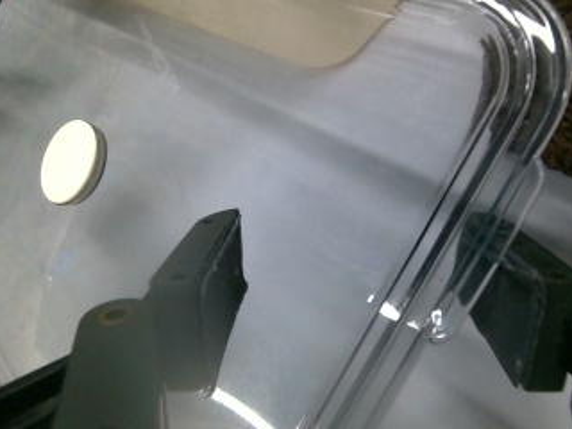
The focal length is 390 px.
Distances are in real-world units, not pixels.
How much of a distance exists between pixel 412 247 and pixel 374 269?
1.5 cm

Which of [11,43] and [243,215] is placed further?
[11,43]

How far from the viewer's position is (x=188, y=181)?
18.6cm

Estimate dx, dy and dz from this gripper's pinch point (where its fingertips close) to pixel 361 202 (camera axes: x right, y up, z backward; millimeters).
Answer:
(12, 11, -39)

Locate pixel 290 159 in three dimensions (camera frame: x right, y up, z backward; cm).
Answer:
(0.2, 2.4, -17.3)

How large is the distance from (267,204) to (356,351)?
0.070 m

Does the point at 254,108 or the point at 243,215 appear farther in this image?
the point at 254,108

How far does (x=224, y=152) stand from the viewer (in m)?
0.187

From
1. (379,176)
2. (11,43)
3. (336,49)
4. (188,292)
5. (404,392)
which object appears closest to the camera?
(188,292)

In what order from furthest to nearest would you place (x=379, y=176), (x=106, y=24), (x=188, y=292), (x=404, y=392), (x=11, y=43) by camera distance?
1. (x=11, y=43)
2. (x=106, y=24)
3. (x=379, y=176)
4. (x=404, y=392)
5. (x=188, y=292)

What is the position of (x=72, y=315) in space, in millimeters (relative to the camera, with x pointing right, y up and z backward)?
(-89, -43, -170)

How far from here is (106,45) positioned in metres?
0.269

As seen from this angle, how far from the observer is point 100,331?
2.50 inches

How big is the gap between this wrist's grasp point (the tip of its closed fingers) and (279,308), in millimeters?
45

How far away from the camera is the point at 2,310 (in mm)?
184

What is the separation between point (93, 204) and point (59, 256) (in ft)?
0.092

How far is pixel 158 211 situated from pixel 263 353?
85mm

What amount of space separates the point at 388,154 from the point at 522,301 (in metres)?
0.098

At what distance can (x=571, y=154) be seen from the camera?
12.0 cm

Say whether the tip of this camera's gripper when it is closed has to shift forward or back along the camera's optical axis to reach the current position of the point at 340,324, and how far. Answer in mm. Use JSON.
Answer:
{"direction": "forward", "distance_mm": 20}

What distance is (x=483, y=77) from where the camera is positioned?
161 mm

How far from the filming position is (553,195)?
0.129m

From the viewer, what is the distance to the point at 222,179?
7.06 inches

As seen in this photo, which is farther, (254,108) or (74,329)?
(254,108)

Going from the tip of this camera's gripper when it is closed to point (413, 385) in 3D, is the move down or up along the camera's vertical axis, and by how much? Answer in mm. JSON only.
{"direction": "down", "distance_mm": 46}

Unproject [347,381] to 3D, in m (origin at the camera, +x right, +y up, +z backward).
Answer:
(0.020, -0.053, -0.122)
